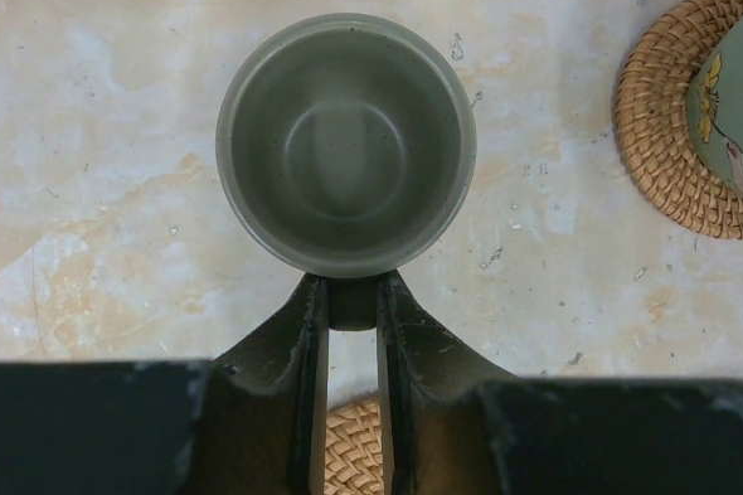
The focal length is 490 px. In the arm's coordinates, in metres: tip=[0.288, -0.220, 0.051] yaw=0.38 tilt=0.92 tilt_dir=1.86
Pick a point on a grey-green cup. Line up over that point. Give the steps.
Grey-green cup: at (346, 144)
Going straight down, the gripper lands at: (355, 278)
Error right in the picture ≈ -0.002 m
Error up in the picture ≈ 0.041 m
Picture right, in the arm's axes = (cos(yaw), sin(yaw)) = (cos(0.38), sin(0.38)) = (0.929, 0.371)
Picture up, in the arm's axes = (-sin(yaw), cos(yaw)) = (-0.371, 0.929)
Move = error right × picture right + error up × picture up = -0.002 × (0.929, 0.371) + 0.041 × (-0.371, 0.929) = (-0.017, 0.037) m
Goal = tip + move = (0.288, -0.220) + (-0.017, 0.037) = (0.271, -0.183) m
Distance to move = √((-0.017)² + 0.037²) = 0.041 m
Already lined up (within 0.02 m)? 0.041 ≥ 0.02, so no
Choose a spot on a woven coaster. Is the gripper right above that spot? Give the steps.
Woven coaster: at (680, 120)
Going straight down, the gripper lands at: (355, 278)
Error right in the picture ≈ 0.130 m
Error up in the picture ≈ 0.057 m
Picture right, in the arm's axes = (cos(yaw), sin(yaw)) = (cos(0.38), sin(0.38)) = (0.929, 0.371)
Picture up, in the arm's axes = (-sin(yaw), cos(yaw)) = (-0.371, 0.929)
Move = error right × picture right + error up × picture up = 0.130 × (0.929, 0.371) + 0.057 × (-0.371, 0.929) = (0.100, 0.101) m
Goal = tip + move = (0.288, -0.220) + (0.100, 0.101) = (0.388, -0.119) m
Distance to move = √(0.100² + 0.101²) = 0.142 m
Lined up (within 0.02 m)? 0.142 ≥ 0.02, so no
